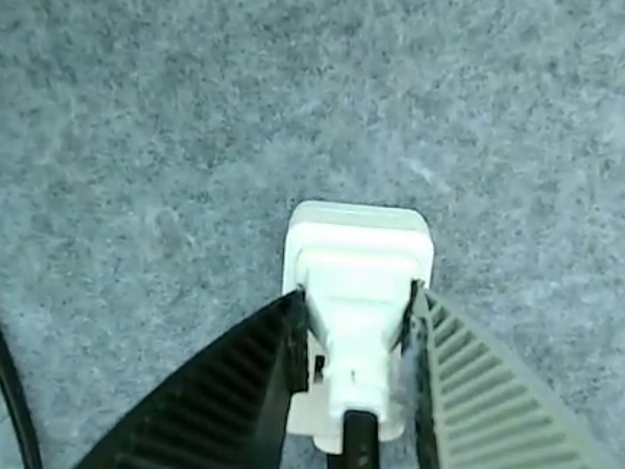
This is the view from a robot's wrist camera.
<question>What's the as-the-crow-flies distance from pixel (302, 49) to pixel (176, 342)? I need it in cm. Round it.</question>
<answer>7 centimeters.</answer>
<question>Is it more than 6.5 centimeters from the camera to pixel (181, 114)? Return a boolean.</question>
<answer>True</answer>
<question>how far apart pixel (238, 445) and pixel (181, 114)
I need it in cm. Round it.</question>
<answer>6 centimeters.</answer>
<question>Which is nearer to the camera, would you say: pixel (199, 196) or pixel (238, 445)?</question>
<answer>Pixel (238, 445).</answer>
